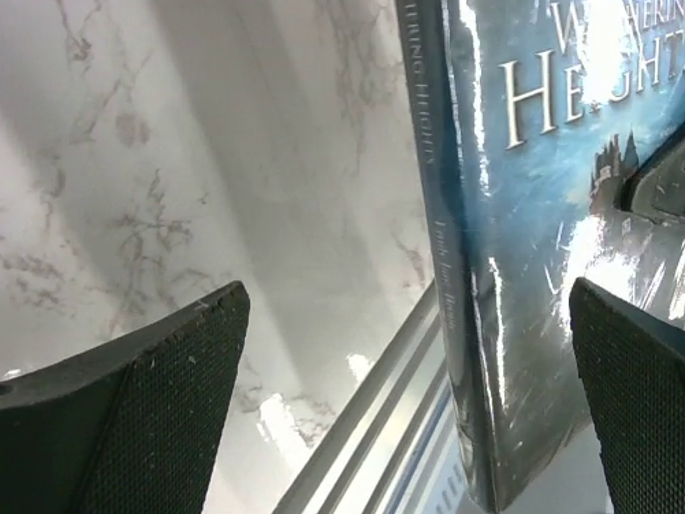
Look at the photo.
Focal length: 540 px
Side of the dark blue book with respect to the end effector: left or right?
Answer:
right
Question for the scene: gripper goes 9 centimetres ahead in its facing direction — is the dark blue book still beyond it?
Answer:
no
